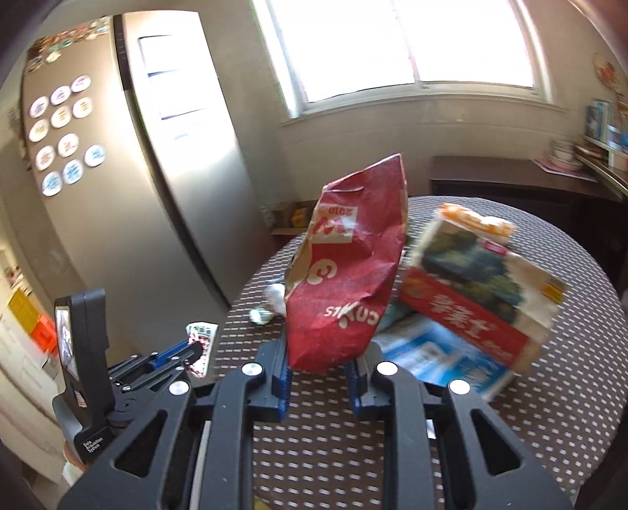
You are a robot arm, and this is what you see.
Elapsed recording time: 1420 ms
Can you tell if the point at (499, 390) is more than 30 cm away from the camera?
no
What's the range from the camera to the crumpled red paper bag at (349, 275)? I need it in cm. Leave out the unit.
9.2
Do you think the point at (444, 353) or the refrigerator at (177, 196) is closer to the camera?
point at (444, 353)
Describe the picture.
Black gripper jaws hold a crumpled red bag over a patterned round table with other packages, with a large metallic refrigerator and a bright window behind.
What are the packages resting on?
They are on a round table with a dark cloth covered in small light marks.
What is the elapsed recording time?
1420 ms
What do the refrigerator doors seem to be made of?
Brushed metal
